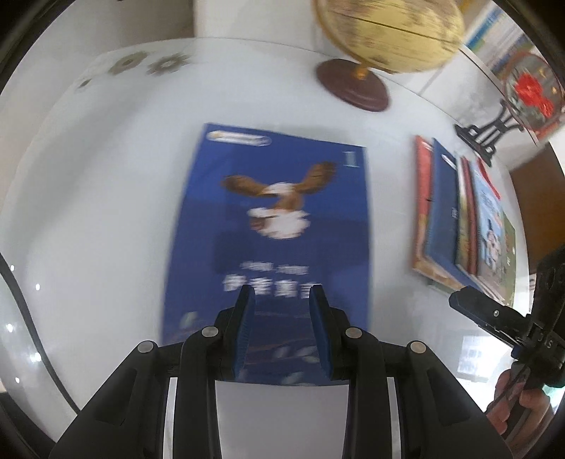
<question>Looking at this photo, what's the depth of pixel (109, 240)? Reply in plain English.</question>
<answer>It's about 0.168 metres away.</answer>
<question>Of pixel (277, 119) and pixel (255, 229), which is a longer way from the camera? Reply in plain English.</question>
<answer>Pixel (277, 119) is deeper.</answer>
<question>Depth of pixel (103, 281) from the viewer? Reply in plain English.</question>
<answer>That's 0.156 metres.</answer>
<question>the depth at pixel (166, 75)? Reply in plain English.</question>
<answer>0.236 metres, roughly.</answer>
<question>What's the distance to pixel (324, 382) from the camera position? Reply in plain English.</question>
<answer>Estimated at 0.138 metres.</answer>
